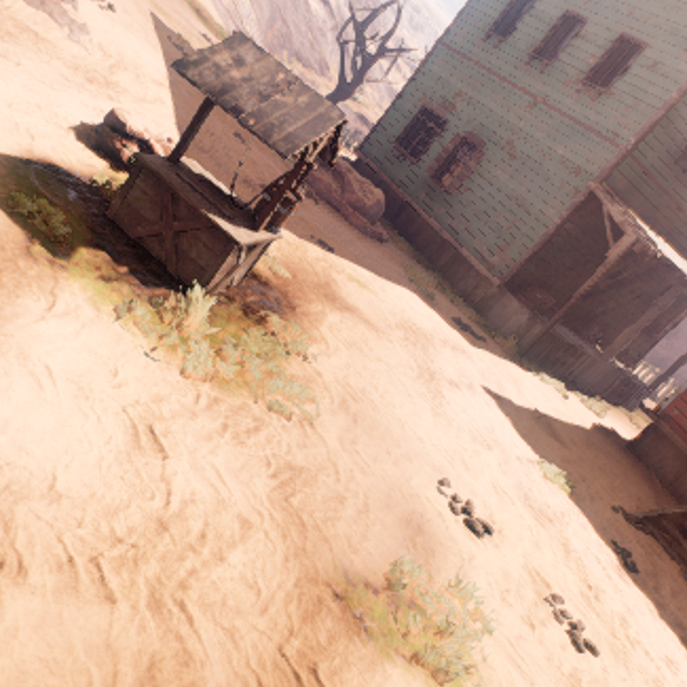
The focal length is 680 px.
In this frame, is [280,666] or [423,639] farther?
[423,639]

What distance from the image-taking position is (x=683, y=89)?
16188 mm

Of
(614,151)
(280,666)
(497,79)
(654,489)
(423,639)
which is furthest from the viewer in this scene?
(497,79)

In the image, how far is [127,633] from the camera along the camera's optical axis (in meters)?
3.23

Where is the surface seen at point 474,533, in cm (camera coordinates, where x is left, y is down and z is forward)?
(-123, 187, 688)

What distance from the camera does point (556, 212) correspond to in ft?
57.1

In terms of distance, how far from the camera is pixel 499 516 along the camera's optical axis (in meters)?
7.69

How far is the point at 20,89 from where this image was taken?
28.6ft

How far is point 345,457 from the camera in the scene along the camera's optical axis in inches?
250

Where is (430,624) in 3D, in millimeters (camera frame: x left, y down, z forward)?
(-596, 2057, 5067)

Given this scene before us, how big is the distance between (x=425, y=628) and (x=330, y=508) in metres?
1.10

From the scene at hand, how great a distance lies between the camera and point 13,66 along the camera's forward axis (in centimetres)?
937

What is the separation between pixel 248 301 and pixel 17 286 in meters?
3.39

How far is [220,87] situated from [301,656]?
5.11 meters

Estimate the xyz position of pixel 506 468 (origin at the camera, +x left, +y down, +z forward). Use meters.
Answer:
(-2.06, 1.65, 9.27)

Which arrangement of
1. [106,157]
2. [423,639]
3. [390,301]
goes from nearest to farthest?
[423,639] < [106,157] < [390,301]

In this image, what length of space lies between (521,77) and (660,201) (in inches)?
193

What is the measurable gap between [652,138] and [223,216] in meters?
13.1

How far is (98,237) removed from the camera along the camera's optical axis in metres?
6.74

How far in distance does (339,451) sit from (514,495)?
10.4 ft

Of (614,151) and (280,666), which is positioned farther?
(614,151)

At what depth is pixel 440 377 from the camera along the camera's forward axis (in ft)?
35.2

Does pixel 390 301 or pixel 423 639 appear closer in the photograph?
pixel 423 639
